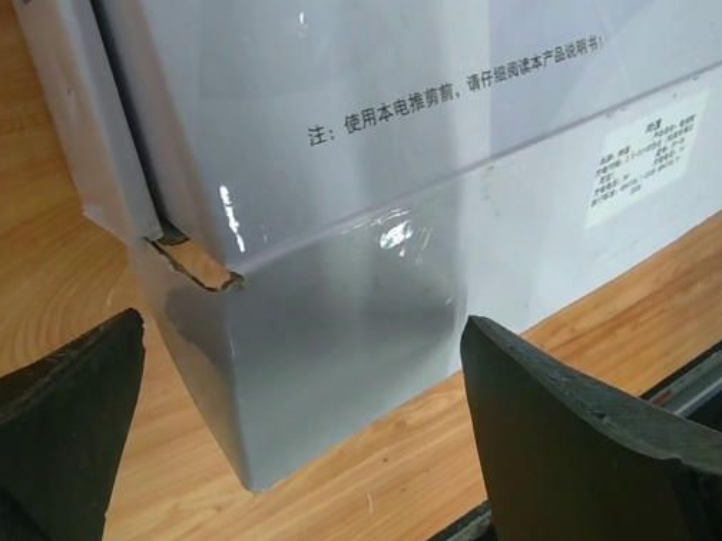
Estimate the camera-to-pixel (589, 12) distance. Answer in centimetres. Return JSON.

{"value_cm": 14.7}

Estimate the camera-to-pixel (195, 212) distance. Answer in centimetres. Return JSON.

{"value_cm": 11.0}

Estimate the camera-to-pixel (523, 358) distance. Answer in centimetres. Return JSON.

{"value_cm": 11.6}

